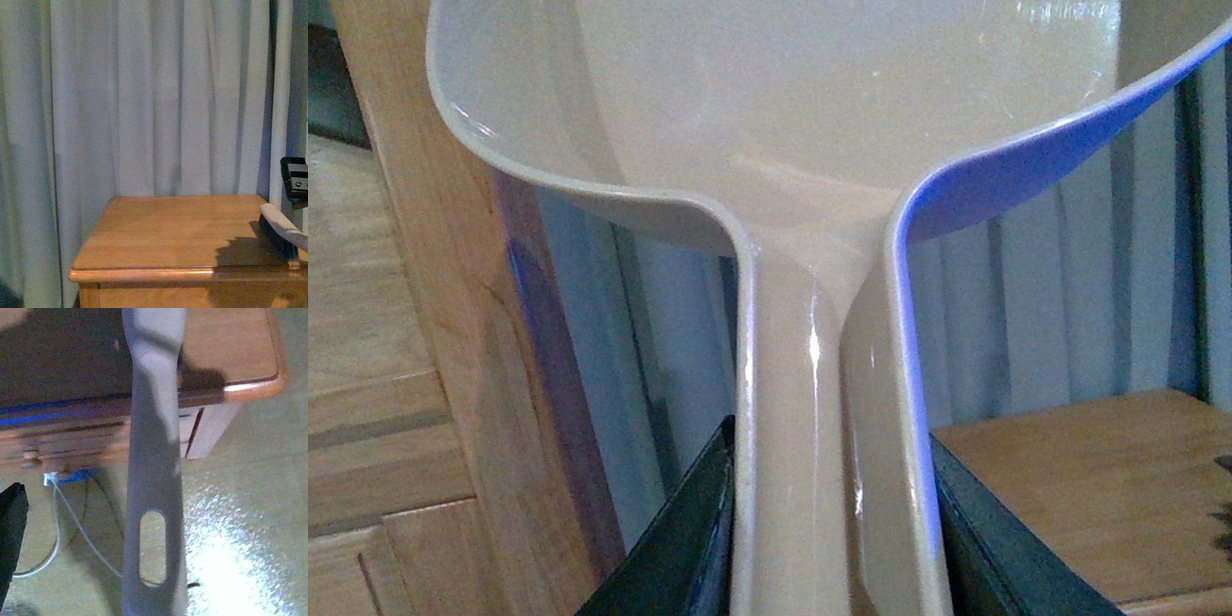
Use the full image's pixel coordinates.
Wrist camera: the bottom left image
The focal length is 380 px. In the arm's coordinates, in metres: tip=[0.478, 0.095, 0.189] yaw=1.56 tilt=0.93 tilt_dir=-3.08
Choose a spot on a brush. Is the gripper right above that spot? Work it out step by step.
Brush: pixel (151, 457)
Going straight down, the gripper lands at: (176, 526)
Offset right in the image ≈ -0.010 m
Offset up in the image ≈ 0.031 m
Image right, in the arm's axes = (cos(yaw), sin(yaw)) = (cos(1.56), sin(1.56)) = (0.011, 1.000)
Image up, in the arm's axes = (-sin(yaw), cos(yaw)) = (-1.000, 0.011)
Move = offset right × image right + offset up × image up = -0.010 × (0.011, 1.000) + 0.031 × (-1.000, 0.011) = (-0.031, -0.010) m
Target = tip + move = (0.478, 0.095) + (-0.031, -0.010) = (0.447, 0.085) m
Distance to move = √((-0.031)² + (-0.010)²) = 0.033 m
Lined up (within 0.02 m)? 0.033 ≥ 0.02, so no
